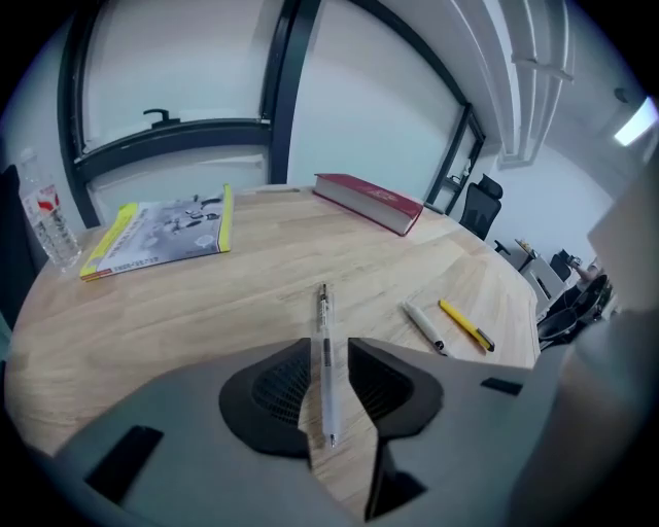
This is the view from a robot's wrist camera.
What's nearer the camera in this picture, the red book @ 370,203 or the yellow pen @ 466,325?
the yellow pen
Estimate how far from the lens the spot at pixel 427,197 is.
157 cm
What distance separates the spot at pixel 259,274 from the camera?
17 cm
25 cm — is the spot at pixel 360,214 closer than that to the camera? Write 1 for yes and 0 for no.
0
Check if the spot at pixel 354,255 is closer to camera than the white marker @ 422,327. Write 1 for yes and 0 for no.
0
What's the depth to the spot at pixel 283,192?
38 cm
